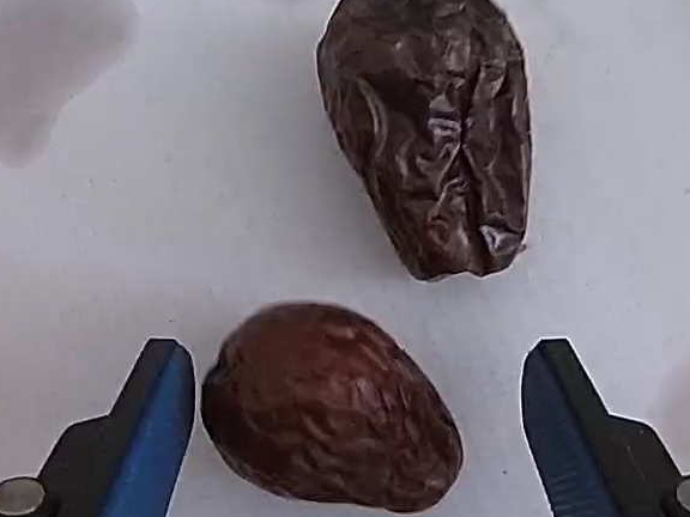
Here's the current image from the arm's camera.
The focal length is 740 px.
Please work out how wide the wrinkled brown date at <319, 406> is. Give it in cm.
approx. 4.3 centimeters
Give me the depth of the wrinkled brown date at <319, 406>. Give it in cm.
approx. 11.1 centimeters
